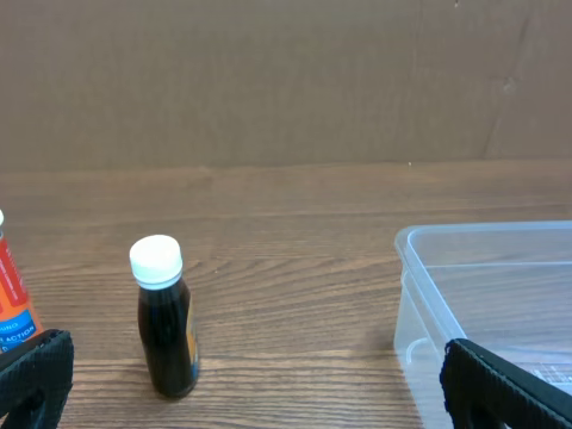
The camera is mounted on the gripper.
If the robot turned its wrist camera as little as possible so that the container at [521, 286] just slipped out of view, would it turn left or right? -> left
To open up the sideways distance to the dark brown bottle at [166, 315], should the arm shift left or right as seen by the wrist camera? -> right
